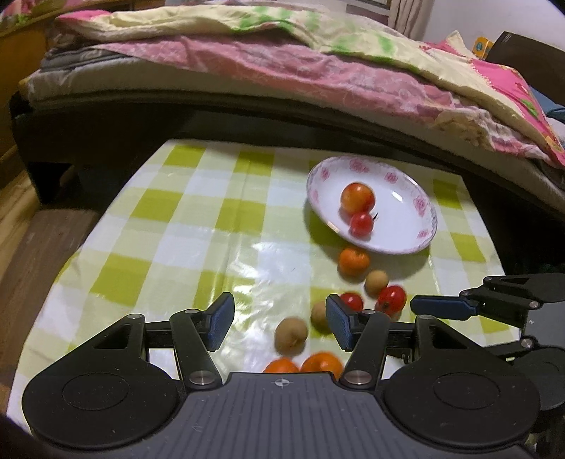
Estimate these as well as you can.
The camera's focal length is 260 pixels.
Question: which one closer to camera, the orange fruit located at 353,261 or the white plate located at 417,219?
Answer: orange fruit

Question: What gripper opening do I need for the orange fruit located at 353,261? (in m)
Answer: 0.033

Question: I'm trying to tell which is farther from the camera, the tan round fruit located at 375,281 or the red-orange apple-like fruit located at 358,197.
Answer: red-orange apple-like fruit

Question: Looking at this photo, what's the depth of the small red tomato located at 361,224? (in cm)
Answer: 29.9

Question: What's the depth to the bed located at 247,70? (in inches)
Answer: 12.7

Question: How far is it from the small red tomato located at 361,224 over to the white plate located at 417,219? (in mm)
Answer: 103

